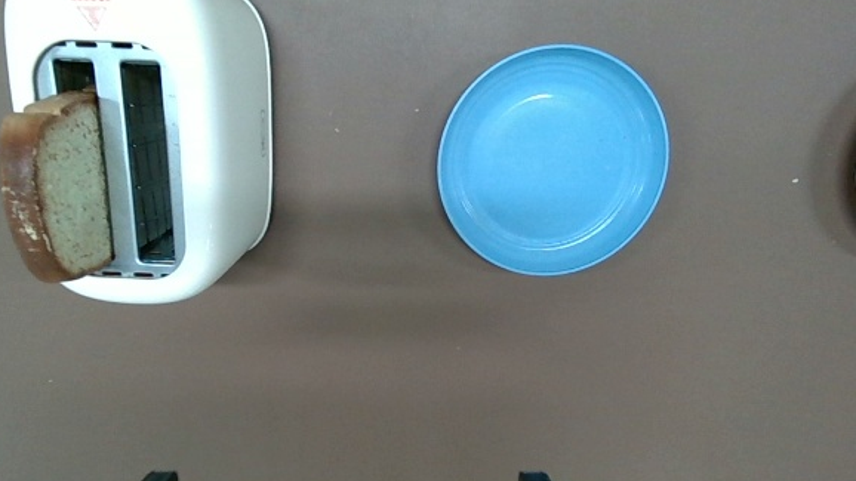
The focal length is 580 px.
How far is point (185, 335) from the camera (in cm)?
57.8
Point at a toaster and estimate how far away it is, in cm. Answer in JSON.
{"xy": [169, 45], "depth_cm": 34.2}
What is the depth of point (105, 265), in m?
0.378
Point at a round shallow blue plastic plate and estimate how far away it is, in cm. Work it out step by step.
Position in the image: (554, 150)
Endpoints: (439, 159), (667, 159)
Size in pixels = 667 - 439 = 228 px
Physical size ~ 19.5 cm
Depth = focal length * physical size / size in pixels = 580 * 19.5 / 228 = 49.6 cm
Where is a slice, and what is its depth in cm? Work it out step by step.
Position in the image: (51, 163)
Endpoints: (44, 99), (63, 280)
Size in pixels = sqrt((63 - 44)**2 + (280 - 99)**2) = 182 px
Physical size ~ 10.3 cm
Depth = focal length * physical size / size in pixels = 580 * 10.3 / 182 = 32.8 cm
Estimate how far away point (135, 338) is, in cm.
58.0
